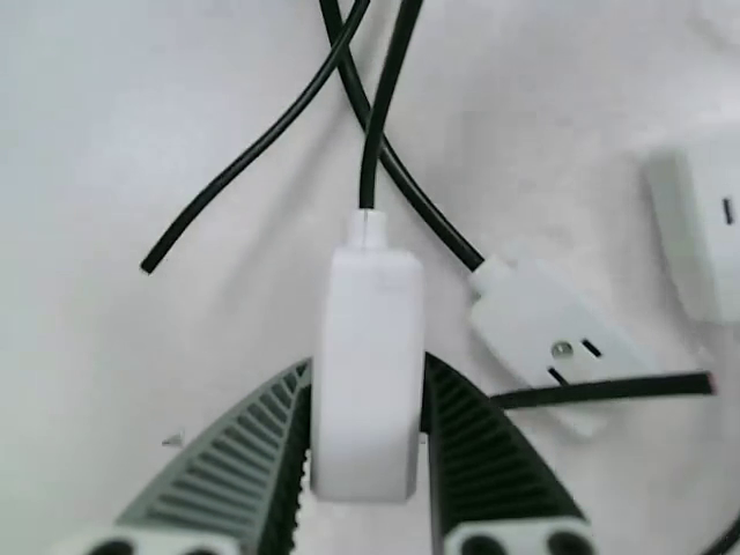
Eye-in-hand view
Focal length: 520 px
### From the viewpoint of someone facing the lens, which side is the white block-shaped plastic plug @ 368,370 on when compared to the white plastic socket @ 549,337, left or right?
right

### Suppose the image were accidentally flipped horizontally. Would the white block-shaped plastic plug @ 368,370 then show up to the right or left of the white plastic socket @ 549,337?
right

